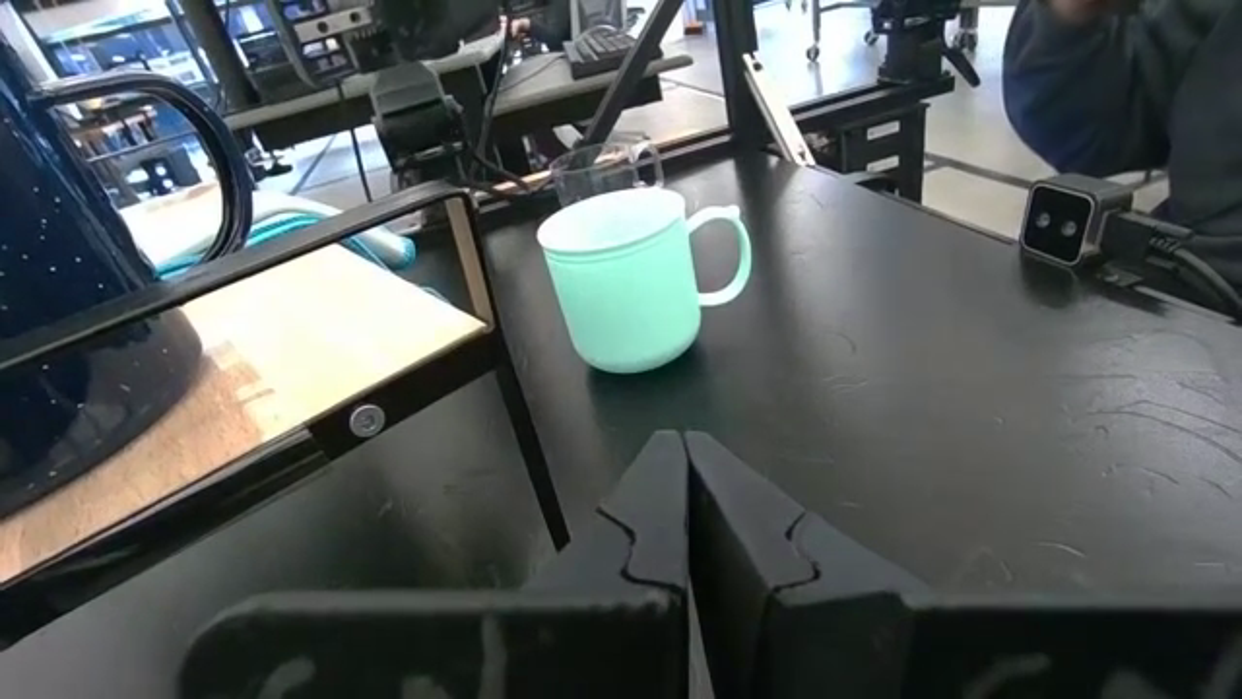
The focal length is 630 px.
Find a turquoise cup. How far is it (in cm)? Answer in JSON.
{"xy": [649, 274], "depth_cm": 34.5}
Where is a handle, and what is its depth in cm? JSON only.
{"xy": [152, 86], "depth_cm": 16.2}
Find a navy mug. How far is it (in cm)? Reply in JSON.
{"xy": [84, 400], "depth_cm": 13.2}
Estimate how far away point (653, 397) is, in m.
0.36
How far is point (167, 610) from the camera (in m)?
0.29
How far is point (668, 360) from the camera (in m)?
0.38
